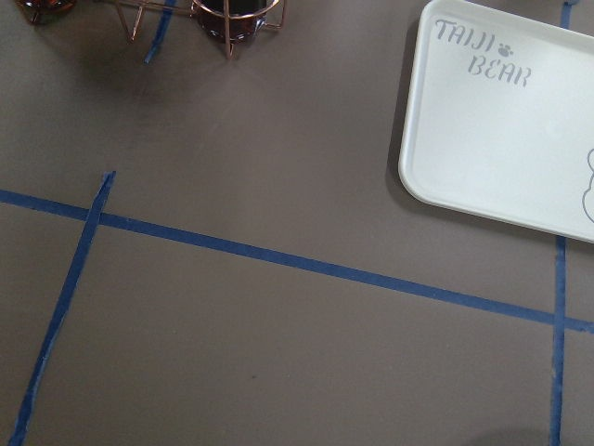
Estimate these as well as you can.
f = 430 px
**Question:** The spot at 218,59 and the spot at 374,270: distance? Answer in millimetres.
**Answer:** 237 mm

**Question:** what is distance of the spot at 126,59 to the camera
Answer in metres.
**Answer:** 0.386 m

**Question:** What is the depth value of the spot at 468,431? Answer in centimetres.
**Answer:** 33.9 cm

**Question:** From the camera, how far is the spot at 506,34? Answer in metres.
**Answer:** 0.441 m

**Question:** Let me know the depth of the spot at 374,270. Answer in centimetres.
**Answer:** 36.3 cm

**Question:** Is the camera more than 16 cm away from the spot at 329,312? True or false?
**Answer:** True

